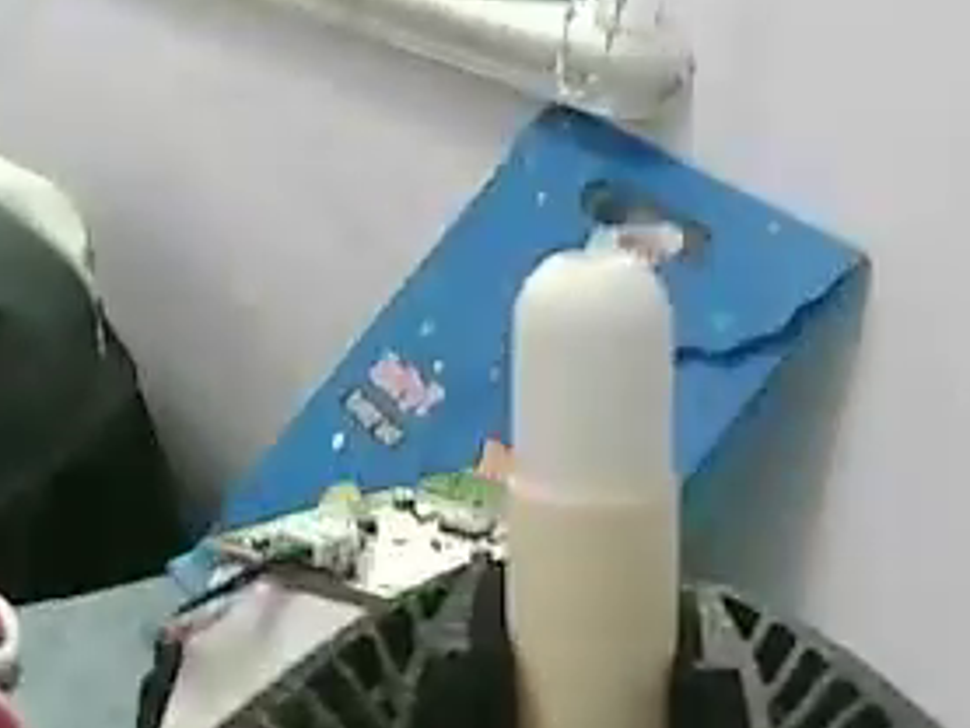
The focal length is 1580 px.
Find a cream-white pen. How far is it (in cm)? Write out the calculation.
Position in the image: (593, 341)
Edge pixels: (518, 697), (662, 696)
Size in pixels = √((662 - 518)² + (697 - 696)²) = 144 px
True size ≈ 1.1 cm
Distance = focal length × true size / size in pixels = 1580 × 1.1 / 144 = 12.1 cm
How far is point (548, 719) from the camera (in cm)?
12.4
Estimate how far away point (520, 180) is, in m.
0.668
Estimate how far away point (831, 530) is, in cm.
60.0
